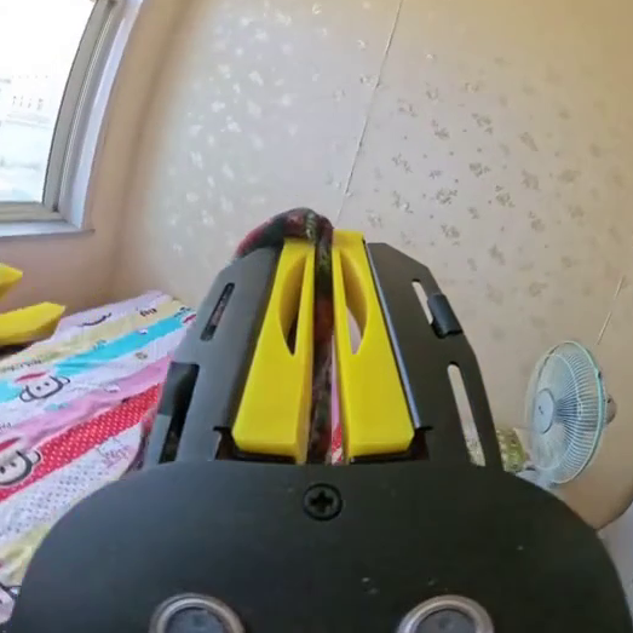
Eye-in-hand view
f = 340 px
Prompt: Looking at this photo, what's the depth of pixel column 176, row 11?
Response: 53.4 inches

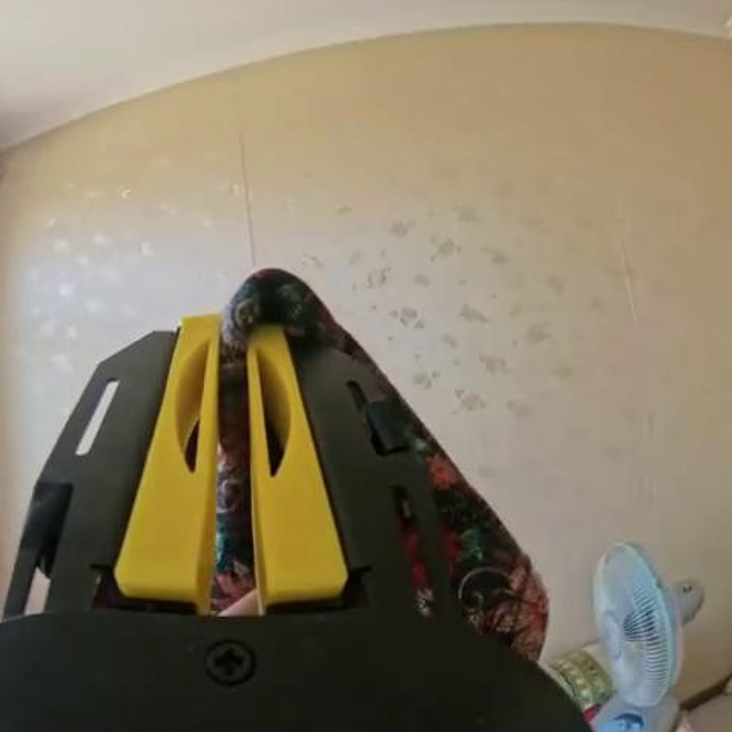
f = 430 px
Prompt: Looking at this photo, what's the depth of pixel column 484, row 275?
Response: 53.3 inches

